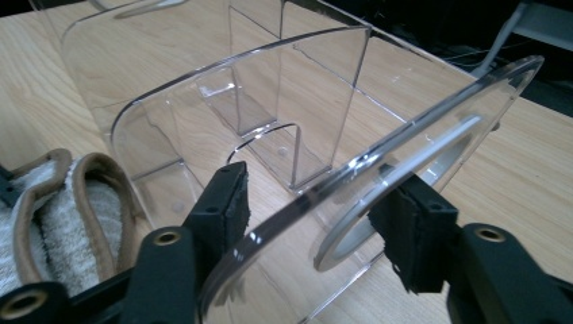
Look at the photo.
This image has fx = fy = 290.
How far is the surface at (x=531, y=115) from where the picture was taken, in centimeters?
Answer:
33.4
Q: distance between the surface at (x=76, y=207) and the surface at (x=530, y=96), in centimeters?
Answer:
201.8
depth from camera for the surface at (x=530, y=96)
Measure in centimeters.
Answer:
155.1
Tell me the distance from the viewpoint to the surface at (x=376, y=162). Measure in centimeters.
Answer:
7.2
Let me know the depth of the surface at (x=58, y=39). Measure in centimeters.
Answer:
37.5
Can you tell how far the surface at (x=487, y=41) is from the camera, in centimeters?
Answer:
166.6
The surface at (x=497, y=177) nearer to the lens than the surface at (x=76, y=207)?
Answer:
no
